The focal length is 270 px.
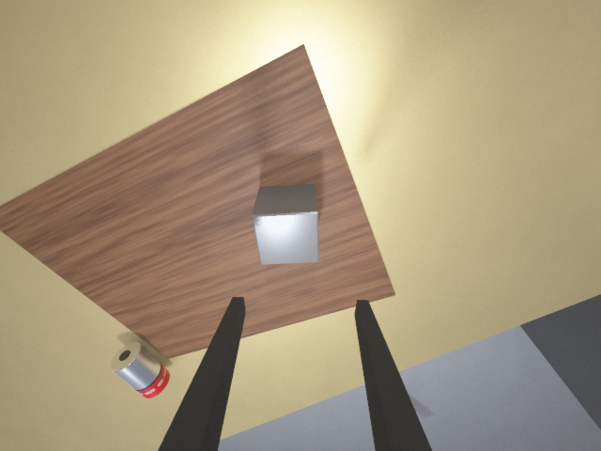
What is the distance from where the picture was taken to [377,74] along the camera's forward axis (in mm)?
158

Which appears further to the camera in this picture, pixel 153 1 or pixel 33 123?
pixel 33 123

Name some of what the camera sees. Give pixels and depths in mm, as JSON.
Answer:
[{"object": "battery", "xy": [140, 369], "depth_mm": 288}, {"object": "block", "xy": [286, 224], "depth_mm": 166}]

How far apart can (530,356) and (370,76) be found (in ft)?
6.165

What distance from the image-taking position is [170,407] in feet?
1.305

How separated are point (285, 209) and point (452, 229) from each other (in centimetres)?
14.3

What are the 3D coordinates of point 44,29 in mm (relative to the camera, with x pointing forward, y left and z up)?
(146, 137, 105)

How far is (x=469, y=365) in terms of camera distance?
1.471 metres

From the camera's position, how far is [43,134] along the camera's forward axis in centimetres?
17.7

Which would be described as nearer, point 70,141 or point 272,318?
point 70,141

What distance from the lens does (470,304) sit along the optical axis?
0.890 feet

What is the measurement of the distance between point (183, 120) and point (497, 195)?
0.744 ft

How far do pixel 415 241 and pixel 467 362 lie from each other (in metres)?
1.624

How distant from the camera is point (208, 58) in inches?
6.04

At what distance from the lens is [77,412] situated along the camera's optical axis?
1.339ft

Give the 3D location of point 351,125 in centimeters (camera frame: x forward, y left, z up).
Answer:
(17.4, -3.3, 6.4)

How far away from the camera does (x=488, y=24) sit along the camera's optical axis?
145 millimetres

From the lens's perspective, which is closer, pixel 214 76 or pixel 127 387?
pixel 214 76
